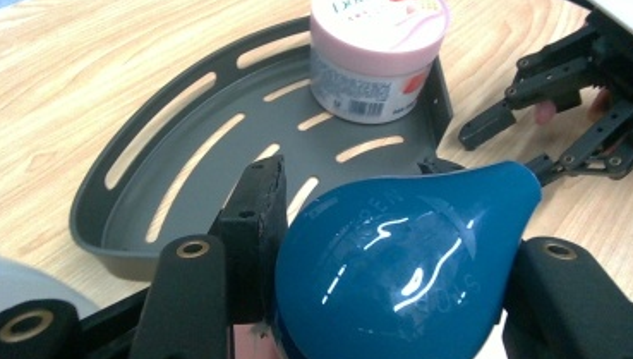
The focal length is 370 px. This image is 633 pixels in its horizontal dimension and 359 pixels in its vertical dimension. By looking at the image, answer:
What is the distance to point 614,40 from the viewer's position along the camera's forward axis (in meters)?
0.213

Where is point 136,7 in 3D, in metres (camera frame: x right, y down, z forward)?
(-0.174, -0.166, 0.357)

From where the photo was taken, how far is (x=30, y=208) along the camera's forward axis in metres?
0.240

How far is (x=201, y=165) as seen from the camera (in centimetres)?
26.4

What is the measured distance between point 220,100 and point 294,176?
0.091 metres

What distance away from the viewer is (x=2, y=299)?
0.109 m

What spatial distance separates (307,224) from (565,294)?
1.89 inches

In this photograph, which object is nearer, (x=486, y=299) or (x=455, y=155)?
(x=486, y=299)

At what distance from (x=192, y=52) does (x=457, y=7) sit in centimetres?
27.0

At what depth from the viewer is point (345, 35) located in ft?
0.776

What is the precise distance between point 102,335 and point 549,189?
0.291 m

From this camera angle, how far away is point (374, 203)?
79 millimetres

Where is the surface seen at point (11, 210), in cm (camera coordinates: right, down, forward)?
(-19.6, 2.0, 23.8)

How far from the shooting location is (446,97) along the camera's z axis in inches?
10.15

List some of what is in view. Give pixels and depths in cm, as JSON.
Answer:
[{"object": "glossy blue teardrop-shaped container", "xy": [400, 260], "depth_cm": 7.1}, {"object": "pink lid", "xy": [378, 42], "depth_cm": 23.5}, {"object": "dark grey quarter-round slotted tray", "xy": [162, 182], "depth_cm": 25.5}]

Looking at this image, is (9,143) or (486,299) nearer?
(486,299)

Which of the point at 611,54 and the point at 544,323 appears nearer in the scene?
the point at 544,323

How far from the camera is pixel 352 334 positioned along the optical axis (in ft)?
0.223
